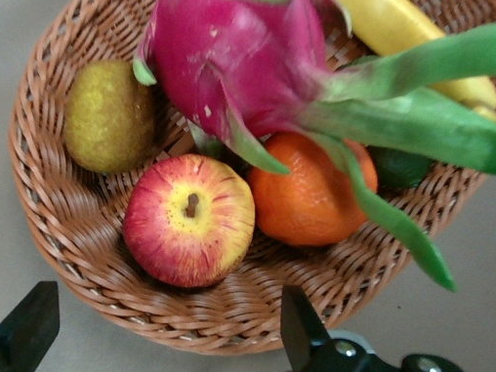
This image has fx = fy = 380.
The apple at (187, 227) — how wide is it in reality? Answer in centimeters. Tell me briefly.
Just about 6.5 centimetres.
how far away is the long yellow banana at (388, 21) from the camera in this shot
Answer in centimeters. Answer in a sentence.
It's 26.1 centimetres away.
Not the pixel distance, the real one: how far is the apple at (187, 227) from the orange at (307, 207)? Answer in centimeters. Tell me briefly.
Roughly 6.2 centimetres.
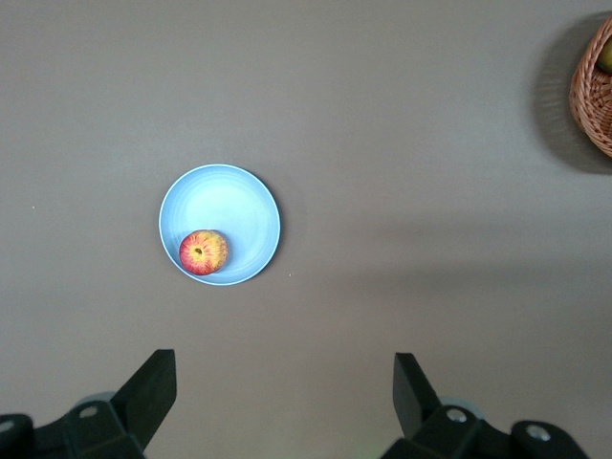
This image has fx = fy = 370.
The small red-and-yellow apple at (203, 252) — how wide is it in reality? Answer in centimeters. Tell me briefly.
Just about 7.5 centimetres.
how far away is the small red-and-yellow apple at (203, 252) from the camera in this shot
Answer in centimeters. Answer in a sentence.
It's 57.5 centimetres away.
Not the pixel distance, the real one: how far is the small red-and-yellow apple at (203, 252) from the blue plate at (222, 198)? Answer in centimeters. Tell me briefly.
Roughly 10.0 centimetres.
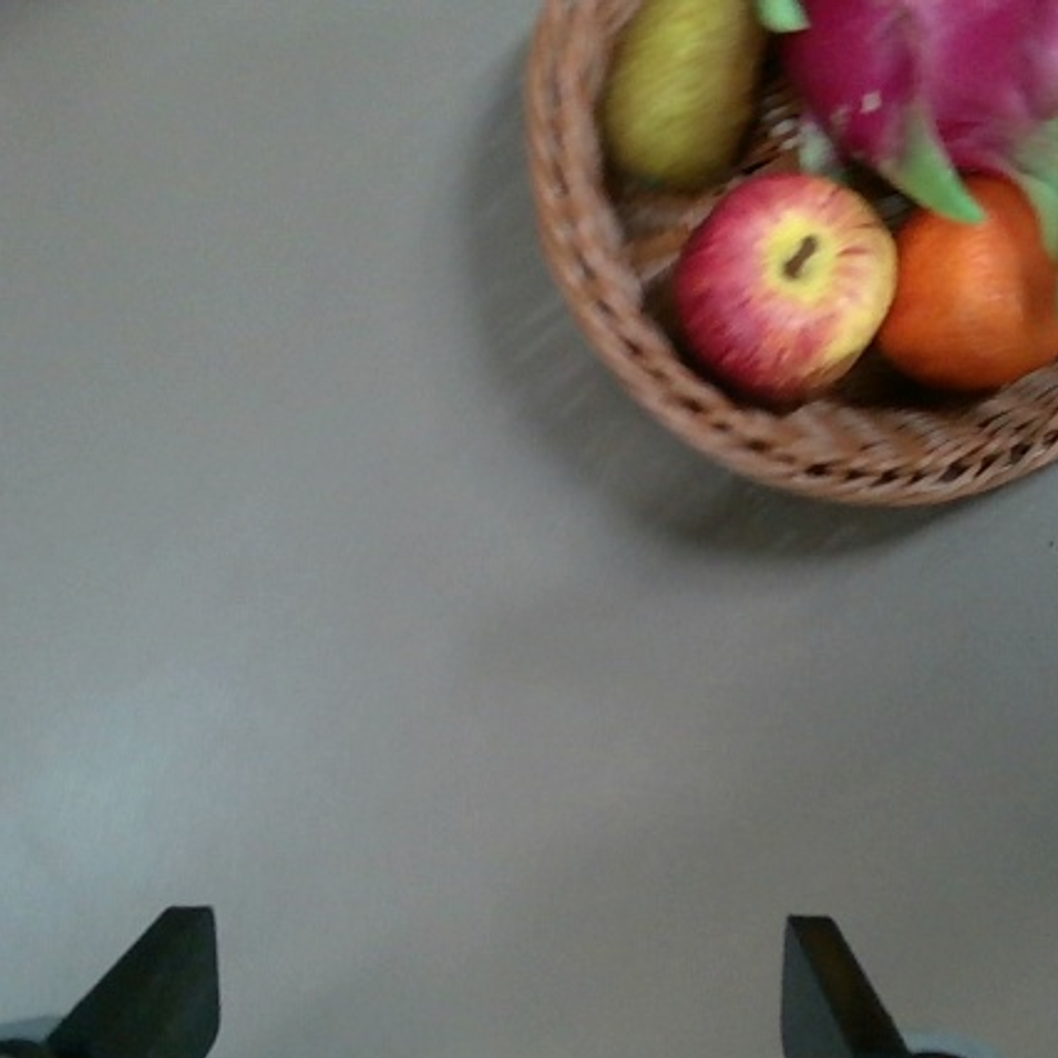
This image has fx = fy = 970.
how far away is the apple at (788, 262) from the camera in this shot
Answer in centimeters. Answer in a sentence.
It's 30.7 centimetres away.
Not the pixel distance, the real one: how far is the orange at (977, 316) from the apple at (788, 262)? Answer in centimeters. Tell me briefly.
Roughly 6.6 centimetres.
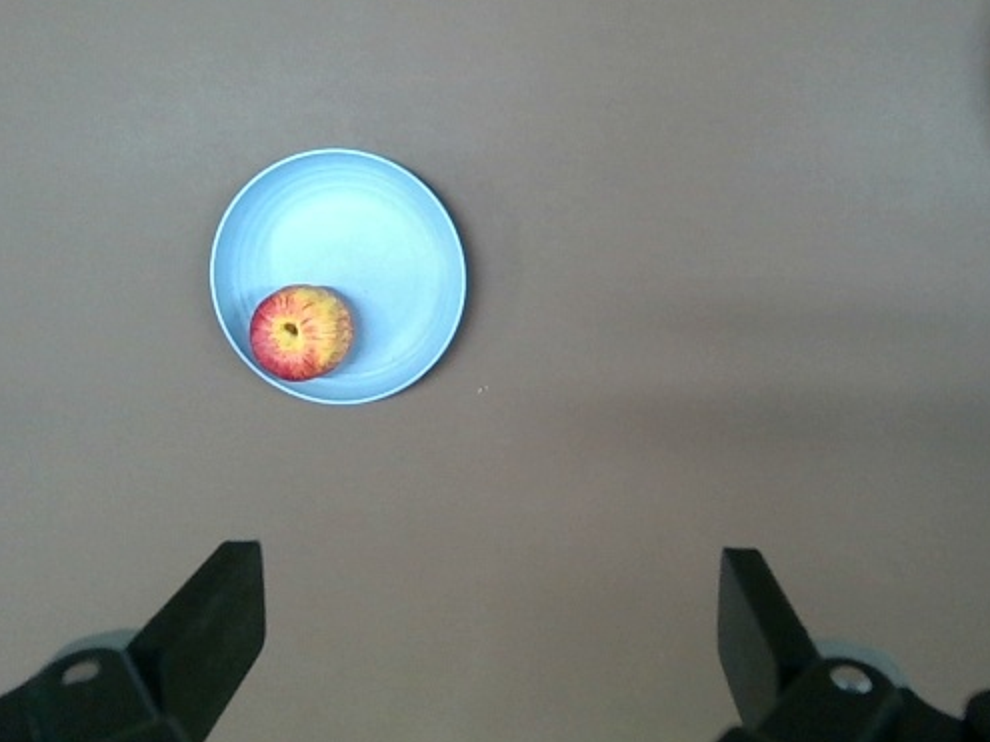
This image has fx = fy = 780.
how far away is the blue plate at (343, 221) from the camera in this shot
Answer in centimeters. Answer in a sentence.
It's 61.4 centimetres away.
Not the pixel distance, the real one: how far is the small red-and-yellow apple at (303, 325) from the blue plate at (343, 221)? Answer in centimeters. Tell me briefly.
Roughly 9.4 centimetres.
